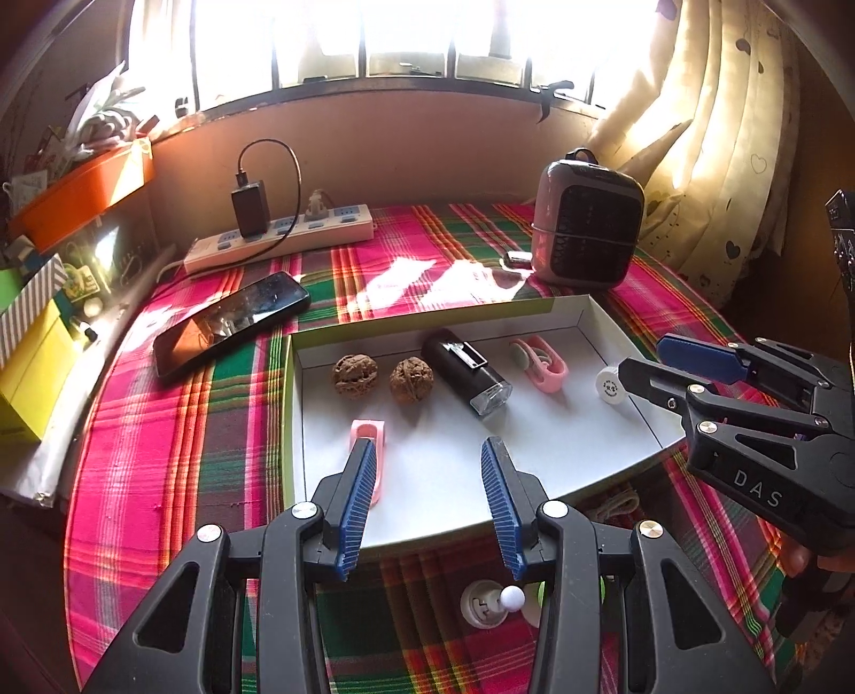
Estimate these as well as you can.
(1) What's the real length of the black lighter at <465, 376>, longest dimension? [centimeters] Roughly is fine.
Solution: I make the black lighter at <465, 376> about 7 centimeters.
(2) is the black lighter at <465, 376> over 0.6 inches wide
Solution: Yes.
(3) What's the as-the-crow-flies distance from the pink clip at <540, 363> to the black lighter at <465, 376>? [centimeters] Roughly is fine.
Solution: Looks like 6 centimeters.
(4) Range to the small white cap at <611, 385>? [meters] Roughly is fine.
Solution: Depth: 0.21 meters.
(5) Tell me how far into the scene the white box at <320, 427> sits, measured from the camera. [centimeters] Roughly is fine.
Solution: Close to 20 centimeters.
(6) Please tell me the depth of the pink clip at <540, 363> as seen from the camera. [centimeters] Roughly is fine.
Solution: About 22 centimeters from the camera.
